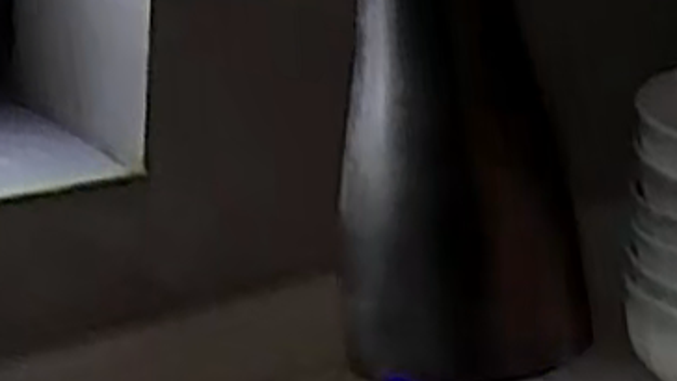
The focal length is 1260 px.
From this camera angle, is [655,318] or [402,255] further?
[655,318]

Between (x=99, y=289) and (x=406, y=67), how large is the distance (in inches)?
17.56

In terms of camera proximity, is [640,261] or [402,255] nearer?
[402,255]

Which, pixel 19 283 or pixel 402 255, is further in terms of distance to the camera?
pixel 19 283

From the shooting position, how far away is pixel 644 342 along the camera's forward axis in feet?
2.16

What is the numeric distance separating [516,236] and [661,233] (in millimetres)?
403

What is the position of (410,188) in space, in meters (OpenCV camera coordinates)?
(0.014, 0.000, 0.243)

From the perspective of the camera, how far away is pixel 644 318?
2.147 ft

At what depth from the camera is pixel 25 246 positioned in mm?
631

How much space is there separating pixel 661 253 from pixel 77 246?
0.973 ft

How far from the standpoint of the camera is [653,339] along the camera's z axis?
653 mm

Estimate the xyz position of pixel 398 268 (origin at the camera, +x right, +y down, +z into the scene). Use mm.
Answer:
(12, 15, 247)

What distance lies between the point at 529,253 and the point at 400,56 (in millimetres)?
48

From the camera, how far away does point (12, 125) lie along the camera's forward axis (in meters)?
0.62

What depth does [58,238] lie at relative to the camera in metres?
0.63

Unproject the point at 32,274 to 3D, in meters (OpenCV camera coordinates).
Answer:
(-0.153, 0.042, 0.640)

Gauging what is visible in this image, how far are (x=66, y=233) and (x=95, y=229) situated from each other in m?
0.01

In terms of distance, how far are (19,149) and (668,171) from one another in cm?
31.1

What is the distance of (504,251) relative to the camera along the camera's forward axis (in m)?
0.25

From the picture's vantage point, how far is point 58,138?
0.62 meters

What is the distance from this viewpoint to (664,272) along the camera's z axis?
0.64 metres
